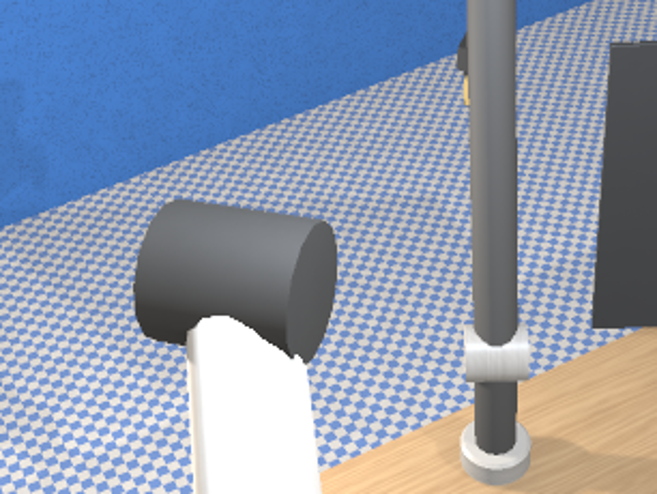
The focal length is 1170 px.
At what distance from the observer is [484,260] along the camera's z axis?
1181 millimetres

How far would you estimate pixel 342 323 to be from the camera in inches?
115.23

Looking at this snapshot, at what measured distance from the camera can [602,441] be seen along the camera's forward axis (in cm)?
135.6

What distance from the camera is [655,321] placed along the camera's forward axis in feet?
4.486

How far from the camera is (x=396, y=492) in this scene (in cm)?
132.5
